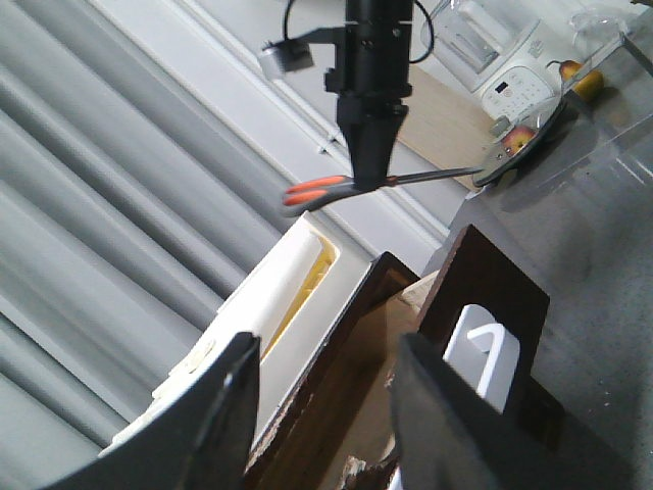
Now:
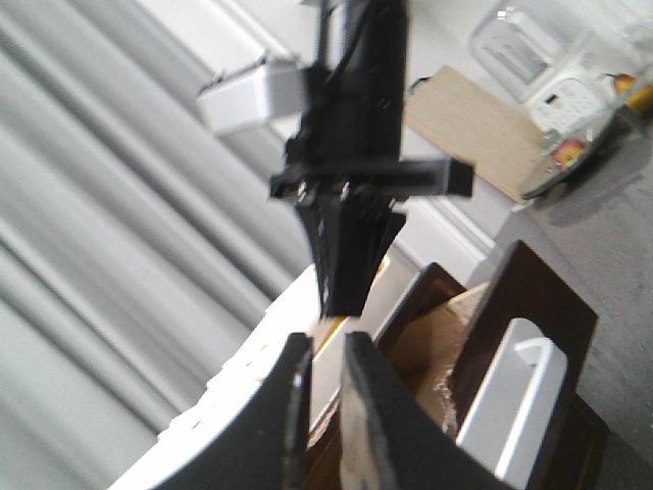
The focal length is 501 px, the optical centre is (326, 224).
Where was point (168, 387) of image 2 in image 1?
[119, 393]
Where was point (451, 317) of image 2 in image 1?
[405, 308]
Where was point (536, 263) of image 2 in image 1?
[487, 248]
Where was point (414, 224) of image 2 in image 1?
[371, 214]
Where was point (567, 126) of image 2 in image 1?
[517, 113]
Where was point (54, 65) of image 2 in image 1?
out of view
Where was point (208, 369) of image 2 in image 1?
[162, 371]
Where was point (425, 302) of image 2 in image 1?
[379, 292]
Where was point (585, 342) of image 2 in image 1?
[537, 325]
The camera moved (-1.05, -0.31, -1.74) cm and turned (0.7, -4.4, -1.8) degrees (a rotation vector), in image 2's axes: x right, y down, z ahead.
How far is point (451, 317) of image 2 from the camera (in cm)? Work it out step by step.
In image 1: (405, 308)
Lens distortion: small
Without the rotation = (405, 308) rotated by (-0.7, 4.4, 1.8) degrees = (442, 319)
Parallax in x = 442 − 451 = -9 px, too small to triangulate
Depth by eye ≈ 42.9 cm
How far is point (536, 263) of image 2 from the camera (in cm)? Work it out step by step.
In image 1: (487, 248)
Lens distortion: small
Without the rotation = (487, 248) rotated by (-0.7, 4.4, 1.8) degrees = (530, 261)
Parallax in x = 530 − 536 = -6 px, too small to triangulate
Depth by eye ≈ 35.2 cm
